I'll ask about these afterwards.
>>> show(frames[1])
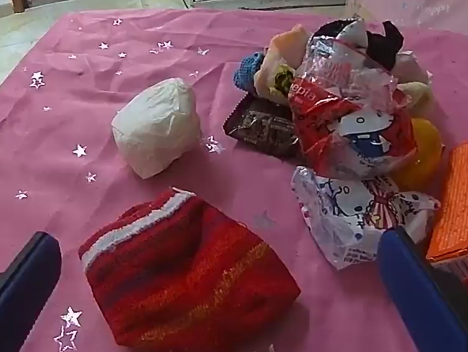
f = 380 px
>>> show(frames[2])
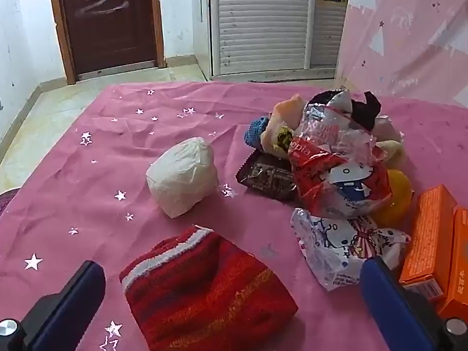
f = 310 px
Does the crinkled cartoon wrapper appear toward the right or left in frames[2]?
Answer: right
